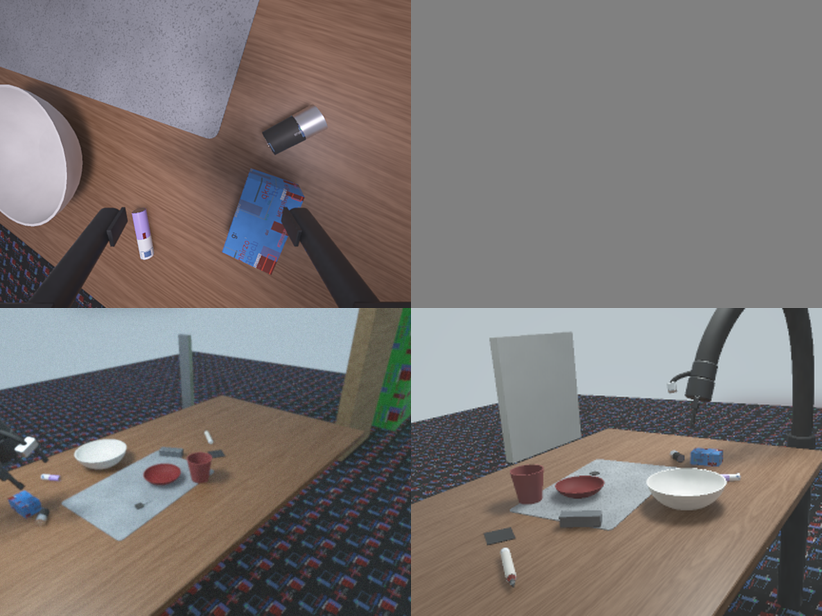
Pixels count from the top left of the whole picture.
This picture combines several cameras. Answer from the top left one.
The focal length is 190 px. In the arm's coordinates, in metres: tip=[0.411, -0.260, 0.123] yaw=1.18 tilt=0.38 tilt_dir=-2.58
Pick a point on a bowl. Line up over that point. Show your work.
Bowl: at (35, 158)
Where the gripper would land: (235, 168)
Gap right in the image ≈ -0.320 m
Gap up in the image ≈ -0.004 m
Image right, in the arm's axes = (cos(yaw), sin(yaw)) = (cos(1.18), sin(1.18)) = (0.381, 0.925)
Image up, in the arm's axes = (-sin(yaw), cos(yaw)) = (-0.925, 0.381)
Move = gap right × image right + gap up × image up = -0.320 × (0.381, 0.925) + (-0.004) × (-0.925, 0.381) = (-0.118, -0.298) m
Goal = tip + move = (0.411, -0.260) + (-0.118, -0.298) = (0.293, -0.558) m
Distance to move = √((-0.118)² + (-0.298)²) = 0.321 m
Lined up before the move (within 0.02 m)? 0.321 ≥ 0.02, so no
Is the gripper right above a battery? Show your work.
Battery: at (295, 129)
Where the gripper would land: (235, 168)
Gap right in the image ≈ 0.055 m
Gap up in the image ≈ 0.045 m
Image right, in the arm's axes = (cos(yaw), sin(yaw)) = (cos(1.18), sin(1.18)) = (0.381, 0.925)
Image up, in the arm's axes = (-sin(yaw), cos(yaw)) = (-0.925, 0.381)
Move = gap right × image right + gap up × image up = 0.055 × (0.381, 0.925) + 0.045 × (-0.925, 0.381) = (-0.021, 0.068) m
Goal = tip + move = (0.411, -0.260) + (-0.021, 0.068) = (0.390, -0.192) m
Distance to move = √((-0.021)² + 0.068²) = 0.071 m
Lined up (within 0.02 m)? 0.071 ≥ 0.02, so no
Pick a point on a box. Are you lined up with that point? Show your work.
Box: at (261, 220)
Where the gripper would land: (235, 168)
Gap right in the image ≈ 0.031 m
Gap up in the image ≈ -0.038 m
Image right, in the arm's axes = (cos(yaw), sin(yaw)) = (cos(1.18), sin(1.18)) = (0.381, 0.925)
Image up, in the arm's axes = (-sin(yaw), cos(yaw)) = (-0.925, 0.381)
Move = gap right × image right + gap up × image up = 0.031 × (0.381, 0.925) + (-0.038) × (-0.925, 0.381) = (0.047, 0.014) m
Goal = tip + move = (0.411, -0.260) + (0.047, 0.014) = (0.458, -0.246) m
Distance to move = √(0.047² + 0.014²) = 0.049 m
Lined up (within 0.02 m)? 0.049 ≥ 0.02, so no
